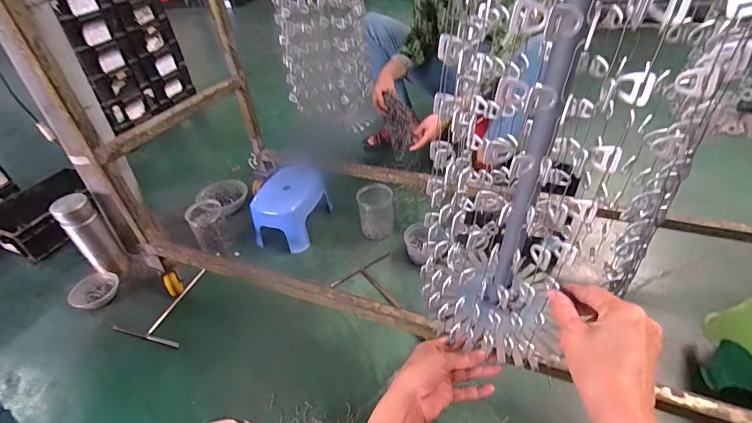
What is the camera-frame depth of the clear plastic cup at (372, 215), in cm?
112.9
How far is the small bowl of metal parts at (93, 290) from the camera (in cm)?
101.2
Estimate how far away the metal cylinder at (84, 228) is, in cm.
102.2
